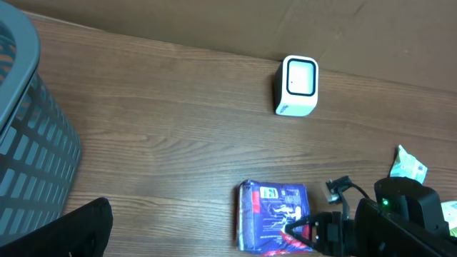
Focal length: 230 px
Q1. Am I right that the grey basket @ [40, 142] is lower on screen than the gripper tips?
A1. No.

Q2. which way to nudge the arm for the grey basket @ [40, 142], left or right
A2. Going by the photo, left.

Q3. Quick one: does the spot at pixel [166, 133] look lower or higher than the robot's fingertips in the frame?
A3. In the frame, the spot at pixel [166, 133] appears higher than the robot's fingertips.

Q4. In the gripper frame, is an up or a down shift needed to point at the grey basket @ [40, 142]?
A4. Move the gripper down.

